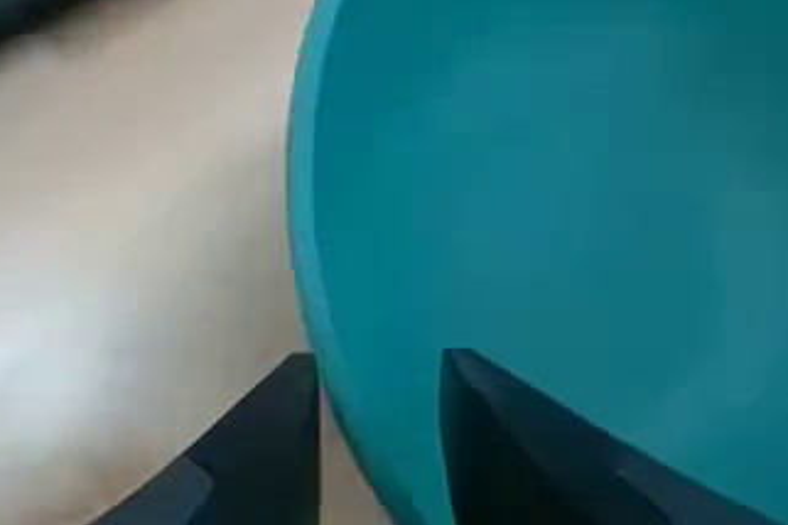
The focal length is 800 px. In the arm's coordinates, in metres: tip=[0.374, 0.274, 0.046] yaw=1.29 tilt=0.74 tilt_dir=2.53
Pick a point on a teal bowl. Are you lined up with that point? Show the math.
Teal bowl: at (683, 121)
Where the gripper would land, going straight down: (287, 426)
Error right in the picture ≈ 0.076 m
Error up in the picture ≈ 0.060 m
Picture right, in the arm's axes = (cos(yaw), sin(yaw)) = (cos(1.29), sin(1.29)) = (0.277, 0.961)
Picture up, in the arm's axes = (-sin(yaw), cos(yaw)) = (-0.961, 0.277)
Move = error right · picture right + error up · picture up = 0.076 · (0.277, 0.961) + 0.060 · (-0.961, 0.277) = (-0.037, 0.090) m
New position = tip + move = (0.374, 0.274) + (-0.037, 0.090) = (0.337, 0.364) m
Length of the move = √((-0.037)² + 0.090²) = 0.097 m
Lined up (within 0.02 m)? 0.097 ≥ 0.02, so no
